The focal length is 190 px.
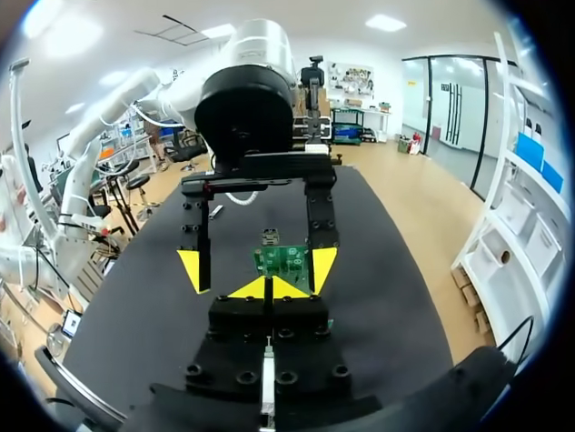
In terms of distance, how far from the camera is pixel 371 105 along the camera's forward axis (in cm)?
347.7

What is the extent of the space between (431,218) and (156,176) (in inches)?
164.47

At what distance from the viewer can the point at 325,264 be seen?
0.449 ft

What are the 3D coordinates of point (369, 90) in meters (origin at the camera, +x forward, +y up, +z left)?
(3.266, 2.712, -1.844)

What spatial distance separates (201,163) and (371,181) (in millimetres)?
2634

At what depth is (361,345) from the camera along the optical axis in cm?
20.8

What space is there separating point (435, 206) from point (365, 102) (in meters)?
2.943

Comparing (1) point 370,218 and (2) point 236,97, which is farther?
(1) point 370,218

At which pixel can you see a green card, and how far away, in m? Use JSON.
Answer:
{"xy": [285, 258], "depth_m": 0.185}

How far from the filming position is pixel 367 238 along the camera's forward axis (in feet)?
1.259

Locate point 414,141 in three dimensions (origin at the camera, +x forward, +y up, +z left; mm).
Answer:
(3084, 1486, -2637)

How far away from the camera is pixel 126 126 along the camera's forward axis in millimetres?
2409

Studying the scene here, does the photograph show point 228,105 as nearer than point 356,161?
Yes

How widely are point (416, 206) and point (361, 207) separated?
1.747 metres

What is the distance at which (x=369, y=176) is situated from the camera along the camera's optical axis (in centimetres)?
232.2

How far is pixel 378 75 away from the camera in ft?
9.924

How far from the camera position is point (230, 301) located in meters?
0.080
